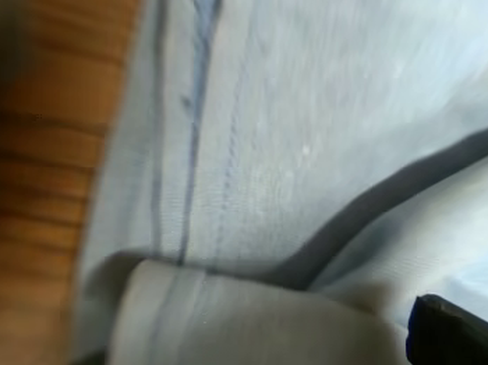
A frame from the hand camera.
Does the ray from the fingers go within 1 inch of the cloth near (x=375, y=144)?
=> no
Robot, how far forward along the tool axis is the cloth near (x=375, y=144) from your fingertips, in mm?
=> 49 millimeters
